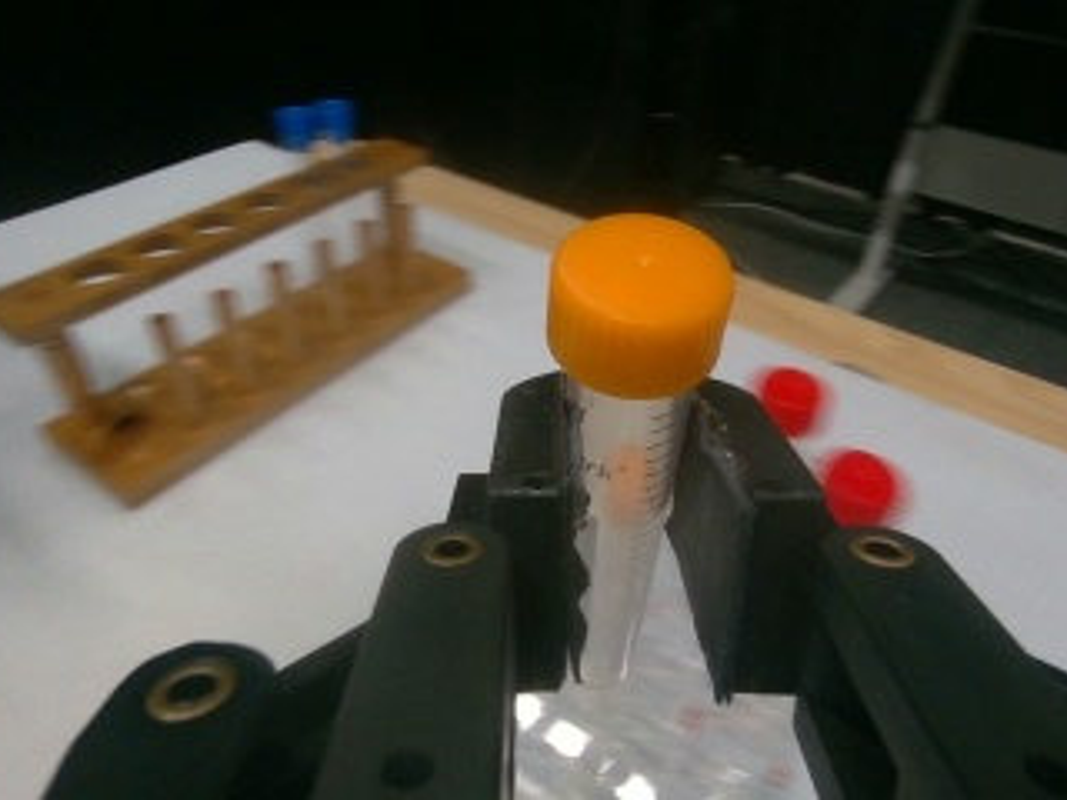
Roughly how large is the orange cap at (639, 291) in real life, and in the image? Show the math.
Physical size ≈ 1.8 cm
Endpoints: (619, 396), (655, 216)
Size in pixels = √((655 - 619)² + (396 - 216)²) = 184 px
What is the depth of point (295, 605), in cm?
28.7
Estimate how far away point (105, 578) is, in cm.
29.2
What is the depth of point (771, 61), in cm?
200.0
